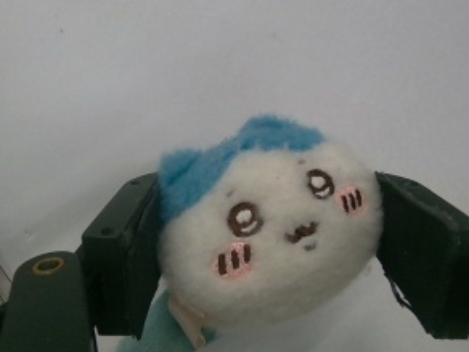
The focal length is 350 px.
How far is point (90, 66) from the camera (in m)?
0.179
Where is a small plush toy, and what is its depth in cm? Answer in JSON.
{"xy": [272, 204], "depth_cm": 8.0}
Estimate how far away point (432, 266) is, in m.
0.073
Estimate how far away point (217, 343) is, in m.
0.131
